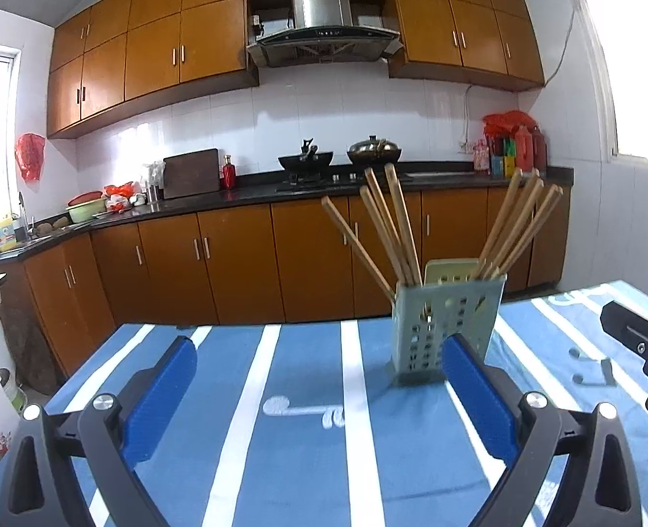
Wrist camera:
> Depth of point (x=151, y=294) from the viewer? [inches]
The depth is 59.3 in.
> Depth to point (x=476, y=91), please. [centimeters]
Looks like 174.0 cm.
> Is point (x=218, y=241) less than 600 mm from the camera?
No.
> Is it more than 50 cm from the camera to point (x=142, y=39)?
Yes.
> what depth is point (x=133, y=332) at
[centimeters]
48.9 cm from the camera.
